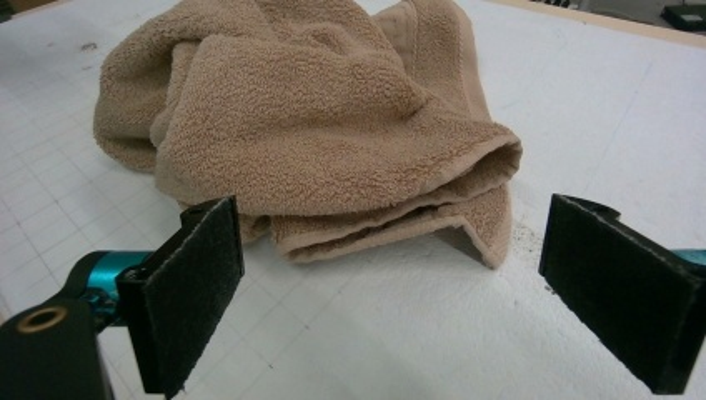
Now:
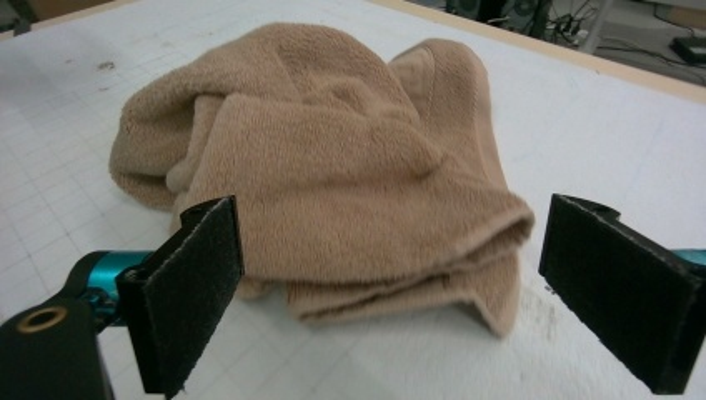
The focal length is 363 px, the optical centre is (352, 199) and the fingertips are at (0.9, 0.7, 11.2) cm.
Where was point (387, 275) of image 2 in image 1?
[373, 203]
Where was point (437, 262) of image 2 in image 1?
[423, 188]
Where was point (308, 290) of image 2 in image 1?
[296, 227]
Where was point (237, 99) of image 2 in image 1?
[213, 38]
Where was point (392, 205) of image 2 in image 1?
[377, 142]
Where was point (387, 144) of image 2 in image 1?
[368, 80]
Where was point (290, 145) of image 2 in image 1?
[270, 81]
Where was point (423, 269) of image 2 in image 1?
[410, 196]
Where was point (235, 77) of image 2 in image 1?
[211, 19]
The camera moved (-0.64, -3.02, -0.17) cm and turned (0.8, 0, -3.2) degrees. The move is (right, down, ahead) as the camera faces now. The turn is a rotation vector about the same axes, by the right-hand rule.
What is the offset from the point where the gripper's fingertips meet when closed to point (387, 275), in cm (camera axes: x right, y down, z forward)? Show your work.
In image 1: (373, 203)
Lens distortion: small
Without the rotation = (373, 203) rotated by (-0.8, 0, 3.2) degrees = (373, 209)
Shift in y = 209 − 275 = -66 px
Pixels from centre = 209 − 199 = 10 px
Depth = (focal length × move down − pixels from centre × move ahead) ÷ shift = (363 × (-3.02) − 10 × (-0.17)) ÷ (-66) = (-1096.26 − (-1.7)) ÷ (-66) = -1094.56 ÷ (-66) = 16.6 cm
Right of the camera = (x − centre x) × depth ÷ focal length = (387 − 352) × 16.6 ÷ 363 = 1.6 cm
Down from the camera = (y − centre y) × depth ÷ focal length = (275 − 199) × 16.6 ÷ 363 = 3.5 cm
From the fingertips = (right, down, depth) − fingertips = (1.6, 3.5, 16.6) − (0.9, 0.7, 11.2) = (0.7, 2.8, 5.4) cm
Between the fingers? no
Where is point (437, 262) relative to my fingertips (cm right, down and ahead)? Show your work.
In image 1: (423, 188)
Lens distortion: small
Without the rotation = (423, 188) rotated by (-0.8, 0, 3.2) degrees = (423, 197)
Shift in y = 197 − 262 = -65 px
Pixels from centre = 197 − 199 = -2 px
Depth = (focal length × move down − pixels from centre × move ahead) ÷ shift = (363 × (-3.02) − (-2) × (-0.17)) ÷ (-65) = (-1096.26 − 0.34) ÷ (-65) = -1096.6 ÷ (-65) = 16.9 cm
Right of the camera = (x − centre x) × depth ÷ focal length = (437 − 352) × 16.9 ÷ 363 = 4.0 cm
Down from the camera = (y − centre y) × depth ÷ focal length = (262 − 199) × 16.9 ÷ 363 = 2.9 cm
From the fingertips = (right, down, depth) − fingertips = (4.0, 2.9, 16.9) − (0.9, 0.7, 11.2) = (3.1, 2.2, 5.7) cm
Between the fingers? no
